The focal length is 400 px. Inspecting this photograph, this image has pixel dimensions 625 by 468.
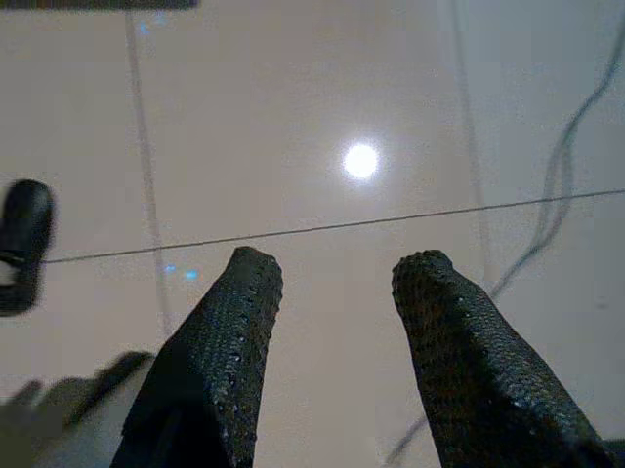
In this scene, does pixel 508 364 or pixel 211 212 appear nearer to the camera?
pixel 508 364

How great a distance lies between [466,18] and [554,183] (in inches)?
14.11

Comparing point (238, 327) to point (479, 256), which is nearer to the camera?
point (238, 327)

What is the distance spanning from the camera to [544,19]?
0.799 metres

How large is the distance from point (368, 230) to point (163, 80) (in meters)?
0.408

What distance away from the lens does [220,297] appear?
0.073m

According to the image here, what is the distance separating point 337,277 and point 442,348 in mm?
587

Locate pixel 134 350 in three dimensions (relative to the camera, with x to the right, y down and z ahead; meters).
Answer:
(-0.267, 0.179, 0.585)

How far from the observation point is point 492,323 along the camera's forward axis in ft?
0.223

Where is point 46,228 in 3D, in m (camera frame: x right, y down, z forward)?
(-0.384, -0.002, 0.564)

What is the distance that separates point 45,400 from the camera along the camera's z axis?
560 millimetres

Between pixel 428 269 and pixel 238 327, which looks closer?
pixel 238 327

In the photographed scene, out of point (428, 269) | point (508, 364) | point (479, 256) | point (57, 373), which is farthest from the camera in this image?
point (479, 256)

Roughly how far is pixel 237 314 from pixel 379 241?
620 millimetres

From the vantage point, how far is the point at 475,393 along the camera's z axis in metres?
0.064

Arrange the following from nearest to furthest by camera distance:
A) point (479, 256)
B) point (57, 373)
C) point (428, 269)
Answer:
point (428, 269) < point (57, 373) < point (479, 256)

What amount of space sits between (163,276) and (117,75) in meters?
0.316

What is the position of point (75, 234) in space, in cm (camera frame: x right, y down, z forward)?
(-35.2, 0.6, 58.0)

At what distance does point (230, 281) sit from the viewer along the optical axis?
8.0cm

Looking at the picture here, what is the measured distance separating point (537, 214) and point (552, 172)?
3.53 inches

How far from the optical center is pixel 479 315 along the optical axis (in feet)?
0.230

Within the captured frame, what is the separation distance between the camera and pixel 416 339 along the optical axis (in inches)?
3.44

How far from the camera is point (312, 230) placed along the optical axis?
654 millimetres
